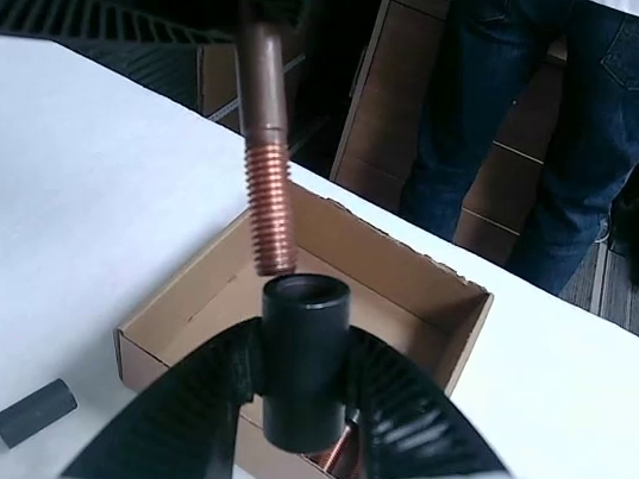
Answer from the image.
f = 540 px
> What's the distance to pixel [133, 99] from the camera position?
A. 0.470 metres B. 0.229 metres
A. 0.470 metres
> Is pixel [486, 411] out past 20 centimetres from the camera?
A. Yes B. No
A. Yes
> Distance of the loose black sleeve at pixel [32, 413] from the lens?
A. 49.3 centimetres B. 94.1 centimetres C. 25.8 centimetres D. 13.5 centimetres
C. 25.8 centimetres
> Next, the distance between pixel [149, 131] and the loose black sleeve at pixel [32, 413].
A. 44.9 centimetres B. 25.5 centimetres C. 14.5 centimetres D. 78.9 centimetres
B. 25.5 centimetres
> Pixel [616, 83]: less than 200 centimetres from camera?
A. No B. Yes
B. Yes
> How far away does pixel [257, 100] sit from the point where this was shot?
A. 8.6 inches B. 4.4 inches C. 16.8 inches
B. 4.4 inches
